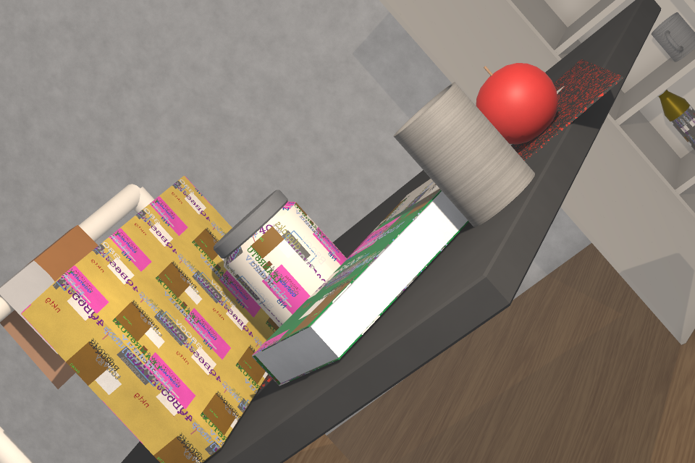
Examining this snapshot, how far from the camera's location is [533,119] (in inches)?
46.53

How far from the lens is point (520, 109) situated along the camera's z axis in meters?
1.18

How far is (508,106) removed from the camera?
1178 mm

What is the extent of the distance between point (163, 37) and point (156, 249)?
340.2 centimetres

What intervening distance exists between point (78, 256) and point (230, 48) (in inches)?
123.48

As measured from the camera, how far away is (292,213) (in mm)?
1210

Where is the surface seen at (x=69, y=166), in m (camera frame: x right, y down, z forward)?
(-0.996, -0.232, 4.811)

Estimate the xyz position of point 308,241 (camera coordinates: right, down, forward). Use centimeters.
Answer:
(-3.5, 0.9, 120.6)

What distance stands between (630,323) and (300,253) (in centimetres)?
232.2

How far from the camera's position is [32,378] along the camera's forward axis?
5.21 meters

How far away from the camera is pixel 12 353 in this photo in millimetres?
5190

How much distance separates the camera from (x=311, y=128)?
449.3 cm

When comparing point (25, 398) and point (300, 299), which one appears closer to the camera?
point (300, 299)

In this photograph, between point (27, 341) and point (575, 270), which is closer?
point (27, 341)

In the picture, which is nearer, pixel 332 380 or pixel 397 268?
pixel 332 380

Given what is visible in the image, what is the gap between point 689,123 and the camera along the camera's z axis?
10.383 feet

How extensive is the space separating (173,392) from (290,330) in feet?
0.36
